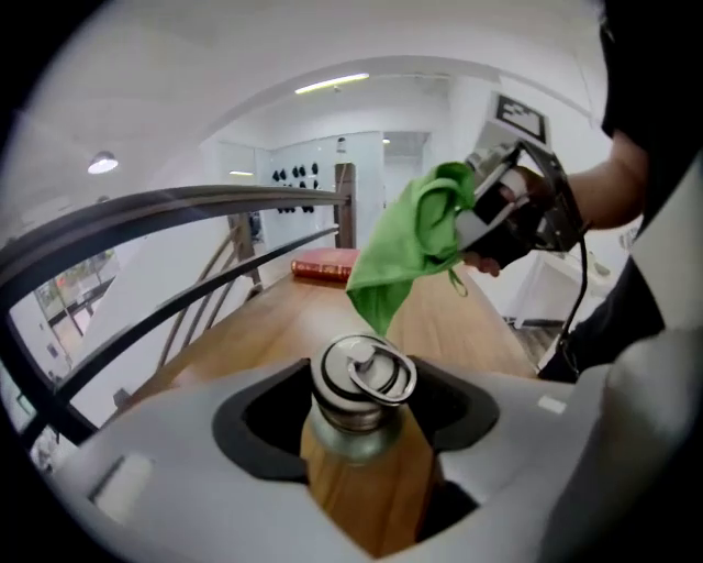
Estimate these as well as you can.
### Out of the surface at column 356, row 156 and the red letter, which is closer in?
Not in this picture.

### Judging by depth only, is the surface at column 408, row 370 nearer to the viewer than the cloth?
Yes.

